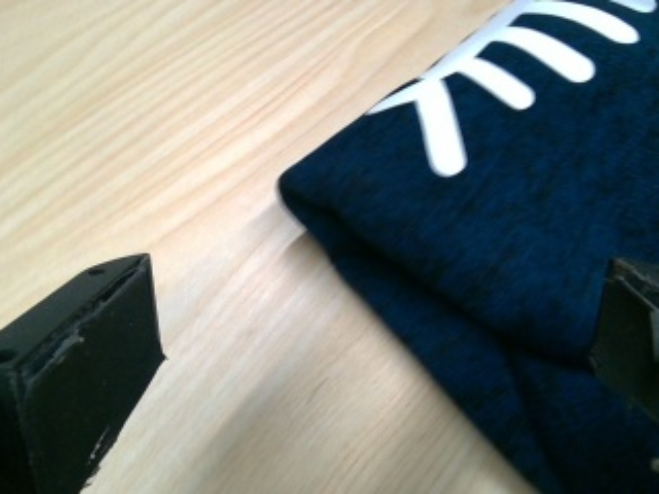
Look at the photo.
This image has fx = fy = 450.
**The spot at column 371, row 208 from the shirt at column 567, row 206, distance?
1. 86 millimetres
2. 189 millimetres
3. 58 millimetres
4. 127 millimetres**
3.

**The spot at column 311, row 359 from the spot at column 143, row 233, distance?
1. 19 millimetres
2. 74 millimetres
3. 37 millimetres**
2.

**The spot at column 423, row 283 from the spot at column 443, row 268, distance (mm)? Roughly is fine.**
10 millimetres

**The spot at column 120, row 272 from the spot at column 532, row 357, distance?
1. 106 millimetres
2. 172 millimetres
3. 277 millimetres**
1.

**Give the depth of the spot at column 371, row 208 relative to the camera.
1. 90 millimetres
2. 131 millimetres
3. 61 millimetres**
2.

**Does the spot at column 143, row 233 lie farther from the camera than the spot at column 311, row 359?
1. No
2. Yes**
2.

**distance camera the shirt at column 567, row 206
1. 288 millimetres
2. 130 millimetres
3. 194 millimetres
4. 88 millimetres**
2.

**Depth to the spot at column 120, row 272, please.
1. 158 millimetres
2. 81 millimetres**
2.

